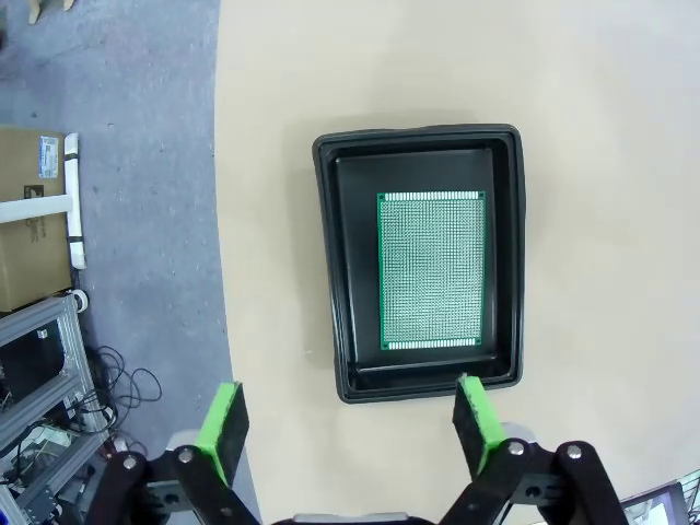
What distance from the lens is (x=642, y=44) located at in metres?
0.237

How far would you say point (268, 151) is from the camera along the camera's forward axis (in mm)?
273

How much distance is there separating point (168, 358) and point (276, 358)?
114.8 centimetres

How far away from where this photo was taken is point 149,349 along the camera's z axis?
1.263 m

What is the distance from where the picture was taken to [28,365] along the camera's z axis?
94.4 centimetres

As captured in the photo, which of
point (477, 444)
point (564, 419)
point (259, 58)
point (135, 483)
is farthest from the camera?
point (564, 419)

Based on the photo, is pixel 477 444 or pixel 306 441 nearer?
pixel 477 444

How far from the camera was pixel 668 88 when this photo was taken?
0.798ft

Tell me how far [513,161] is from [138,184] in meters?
1.216

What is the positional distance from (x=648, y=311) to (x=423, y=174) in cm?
24.6

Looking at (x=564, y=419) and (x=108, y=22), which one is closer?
(x=564, y=419)

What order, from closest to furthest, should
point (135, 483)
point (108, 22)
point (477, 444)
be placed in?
point (135, 483)
point (477, 444)
point (108, 22)

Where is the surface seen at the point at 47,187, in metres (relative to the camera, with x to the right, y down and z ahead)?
(-1.031, -0.273, 1.039)

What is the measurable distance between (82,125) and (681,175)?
5.108 ft

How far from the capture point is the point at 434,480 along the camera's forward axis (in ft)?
1.085

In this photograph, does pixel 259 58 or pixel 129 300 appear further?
pixel 129 300

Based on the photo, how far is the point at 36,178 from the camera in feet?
3.219

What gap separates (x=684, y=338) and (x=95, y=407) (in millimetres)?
1653

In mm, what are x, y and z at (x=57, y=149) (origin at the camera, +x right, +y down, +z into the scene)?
(-1030, -416, 1067)

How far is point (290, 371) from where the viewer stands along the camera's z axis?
309 mm

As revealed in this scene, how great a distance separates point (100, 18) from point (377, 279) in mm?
1483

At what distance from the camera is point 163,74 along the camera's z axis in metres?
1.055

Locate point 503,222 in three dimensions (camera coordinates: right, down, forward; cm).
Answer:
(10.8, -3.2, 26.2)
